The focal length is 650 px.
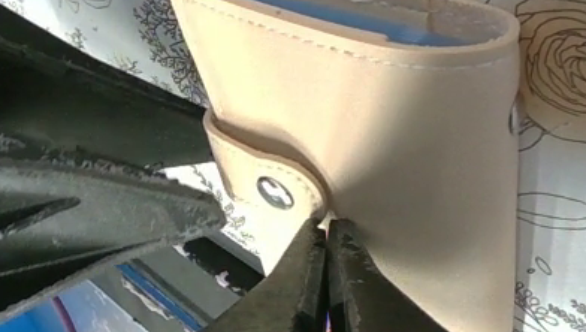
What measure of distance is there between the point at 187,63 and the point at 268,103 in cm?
5.7

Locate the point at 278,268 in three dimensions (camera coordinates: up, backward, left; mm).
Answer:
(-18, -112, 2)

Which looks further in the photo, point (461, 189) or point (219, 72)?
point (219, 72)

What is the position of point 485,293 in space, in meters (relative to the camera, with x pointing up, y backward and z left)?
(-0.027, -0.134, -0.040)

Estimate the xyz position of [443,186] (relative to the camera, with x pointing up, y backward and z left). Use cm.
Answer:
(-0.4, -11.8, -2.8)

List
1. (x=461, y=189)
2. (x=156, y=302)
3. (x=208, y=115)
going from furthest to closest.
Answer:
(x=156, y=302) > (x=208, y=115) > (x=461, y=189)

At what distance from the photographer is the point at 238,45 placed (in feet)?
0.429

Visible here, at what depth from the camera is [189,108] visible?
177 millimetres

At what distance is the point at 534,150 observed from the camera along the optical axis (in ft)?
0.375

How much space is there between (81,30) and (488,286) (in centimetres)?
16.3

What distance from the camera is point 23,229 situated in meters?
0.156

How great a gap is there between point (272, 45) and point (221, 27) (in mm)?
13

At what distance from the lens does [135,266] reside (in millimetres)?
346

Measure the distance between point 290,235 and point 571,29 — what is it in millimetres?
85

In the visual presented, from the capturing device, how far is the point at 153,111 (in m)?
0.174

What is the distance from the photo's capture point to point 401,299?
96 mm

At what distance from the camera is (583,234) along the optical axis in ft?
0.383

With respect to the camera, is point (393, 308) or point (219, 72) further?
point (219, 72)

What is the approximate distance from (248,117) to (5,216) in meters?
0.061

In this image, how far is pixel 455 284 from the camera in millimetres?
134

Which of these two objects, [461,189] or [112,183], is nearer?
[461,189]

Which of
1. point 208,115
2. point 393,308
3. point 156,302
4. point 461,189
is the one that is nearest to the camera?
point 393,308
